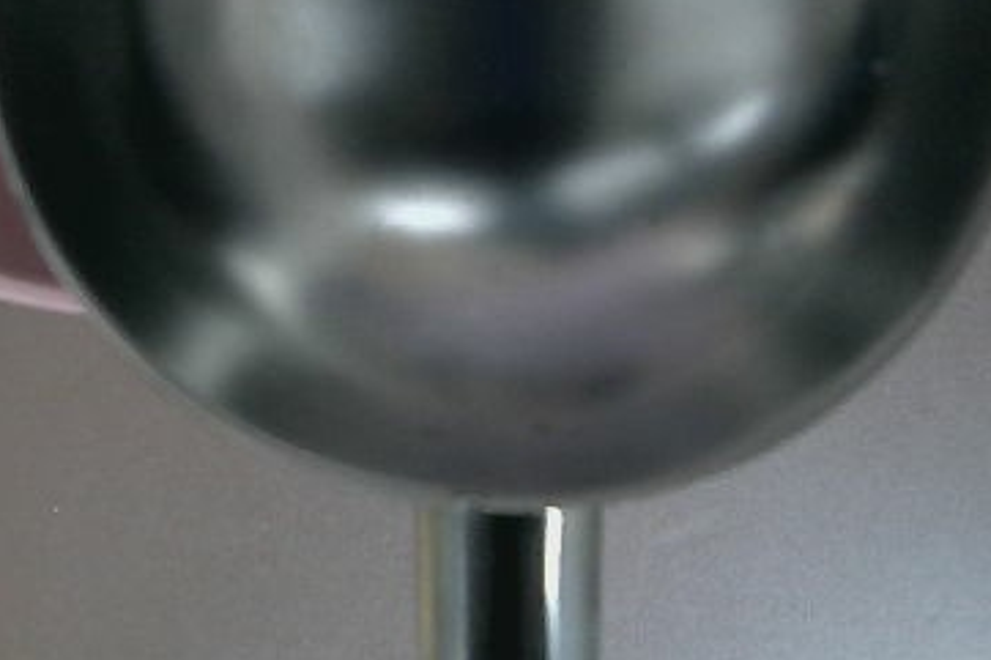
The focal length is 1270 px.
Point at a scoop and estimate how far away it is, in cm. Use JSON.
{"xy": [505, 15], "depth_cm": 12.3}
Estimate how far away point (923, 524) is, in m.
0.289
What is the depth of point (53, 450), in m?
0.273
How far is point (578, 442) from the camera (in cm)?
11.2
